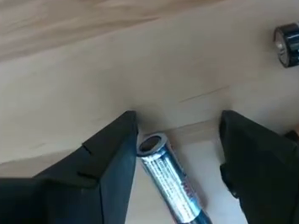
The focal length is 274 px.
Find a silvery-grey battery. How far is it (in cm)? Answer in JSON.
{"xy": [166, 175], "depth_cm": 10.4}
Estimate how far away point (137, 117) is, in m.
0.108
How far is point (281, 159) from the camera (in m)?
0.065
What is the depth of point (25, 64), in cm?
10.6
